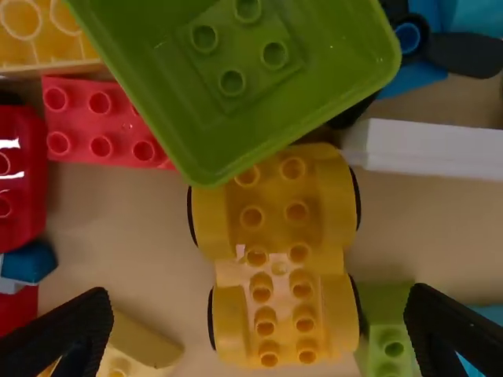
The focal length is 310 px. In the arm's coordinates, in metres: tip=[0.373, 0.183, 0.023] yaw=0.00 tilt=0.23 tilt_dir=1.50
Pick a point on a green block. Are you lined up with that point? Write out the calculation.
Green block: pixel (229, 78)
Going straight down, the gripper lands at: (258, 268)
Offset right in the picture: about -0.009 m
Offset up in the picture: about 0.069 m
Picture right, in the arm's axes = (cos(yaw), sin(yaw)) = (cos(0.00), sin(0.00)) = (1.000, 0.000)
Picture up, in the arm's axes = (-sin(yaw), cos(yaw)) = (0.000, 1.000)
Move = offset right * picture right + offset up * picture up = -0.009 * (1.000, 0.000) + 0.069 * (0.000, 1.000) = (-0.009, 0.069) m
Target = tip + move = (0.373, 0.183) + (-0.009, 0.069) = (0.364, 0.252) m
Length of the move = sqrt((-0.009)^2 + 0.069^2) = 0.070 m
Lined up (within 0.02 m)? 0.070 >= 0.02, so no
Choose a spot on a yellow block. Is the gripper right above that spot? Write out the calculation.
Yellow block: pixel (275, 229)
Going straight down, the gripper lands at: (258, 268)
Offset right in the picture: about 0.006 m
Offset up in the picture: about 0.016 m
Picture right, in the arm's axes = (cos(yaw), sin(yaw)) = (cos(0.00), sin(0.00)) = (1.000, 0.000)
Picture up, in the arm's axes = (-sin(yaw), cos(yaw)) = (0.000, 1.000)
Move = offset right * picture right + offset up * picture up = 0.006 * (1.000, 0.000) + 0.016 * (0.000, 1.000) = (0.006, 0.016) m
Target = tip + move = (0.373, 0.183) + (0.006, 0.016) = (0.379, 0.199) m
Length of the move = sqrt(0.006^2 + 0.016^2) = 0.017 m
Lined up (within 0.02 m)? 0.017 < 0.02, so yes
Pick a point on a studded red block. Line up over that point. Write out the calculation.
Studded red block: pixel (95, 125)
Going straight down, the gripper lands at: (258, 268)
Offset right in the picture: about -0.062 m
Offset up in the picture: about 0.054 m
Picture right, in the arm's axes = (cos(yaw), sin(yaw)) = (cos(0.00), sin(0.00)) = (1.000, 0.000)
Picture up, in the arm's axes = (-sin(yaw), cos(yaw)) = (0.000, 1.000)
Move = offset right * picture right + offset up * picture up = -0.062 * (1.000, 0.000) + 0.054 * (0.000, 1.000) = (-0.062, 0.054) m
Target = tip + move = (0.373, 0.183) + (-0.062, 0.054) = (0.311, 0.237) m
Length of the move = sqrt((-0.062)^2 + 0.054^2) = 0.082 m
Lined up to begin with (within 0.02 m)? 0.082 >= 0.02, so no
